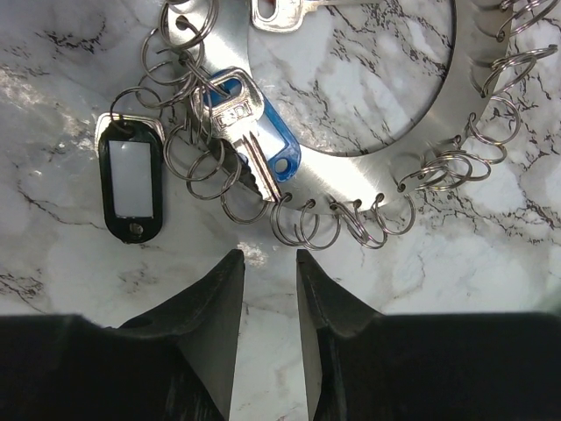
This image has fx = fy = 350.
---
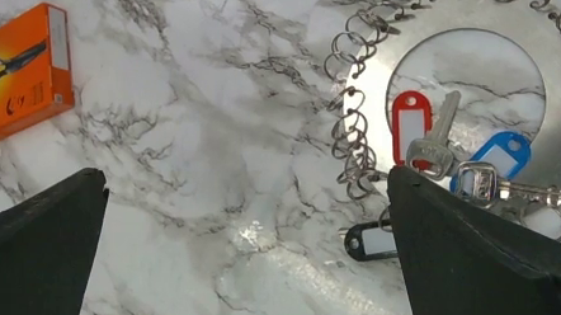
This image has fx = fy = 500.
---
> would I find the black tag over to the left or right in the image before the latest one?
left
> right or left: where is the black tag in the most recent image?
right
